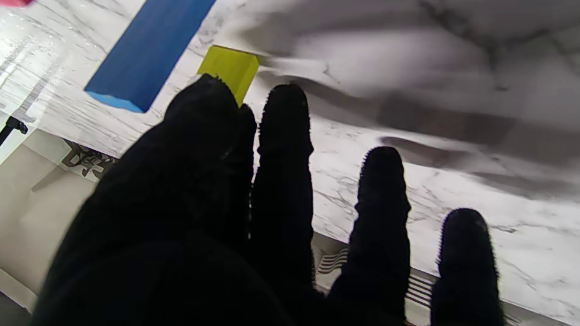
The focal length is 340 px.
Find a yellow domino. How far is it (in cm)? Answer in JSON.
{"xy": [229, 64], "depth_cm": 12.3}
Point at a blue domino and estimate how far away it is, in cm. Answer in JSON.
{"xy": [133, 70], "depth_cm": 8.5}
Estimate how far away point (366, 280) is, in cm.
11.4
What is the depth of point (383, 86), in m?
0.110
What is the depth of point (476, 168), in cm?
13.5
